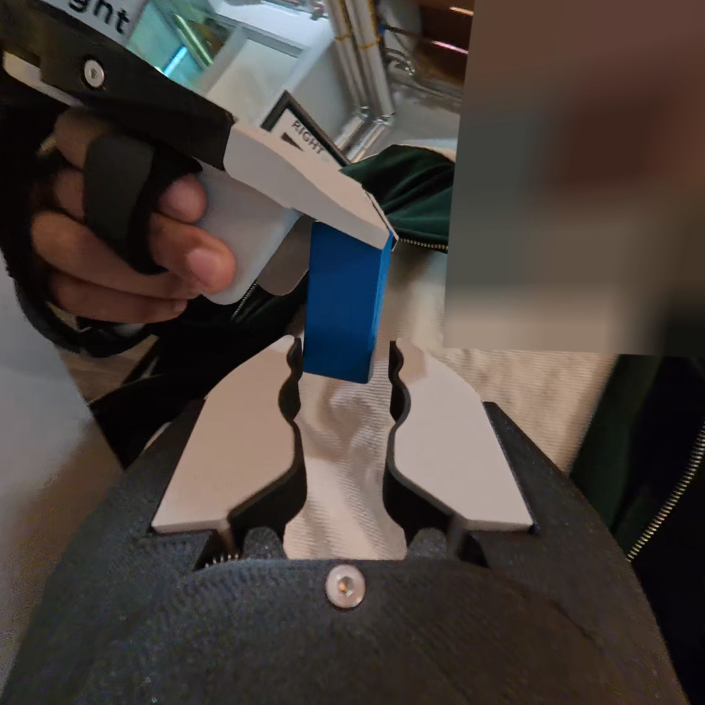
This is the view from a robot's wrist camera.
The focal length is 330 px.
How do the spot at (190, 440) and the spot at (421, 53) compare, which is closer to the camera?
the spot at (190, 440)

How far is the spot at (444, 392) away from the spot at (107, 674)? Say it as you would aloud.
eight centimetres

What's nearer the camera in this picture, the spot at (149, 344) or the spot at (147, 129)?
the spot at (147, 129)

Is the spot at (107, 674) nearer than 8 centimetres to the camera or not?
yes

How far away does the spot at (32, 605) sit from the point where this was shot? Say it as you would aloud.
ten centimetres

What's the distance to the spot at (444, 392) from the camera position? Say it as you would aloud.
nine centimetres

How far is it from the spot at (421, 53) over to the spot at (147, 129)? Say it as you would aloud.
three hundred eighty-six centimetres

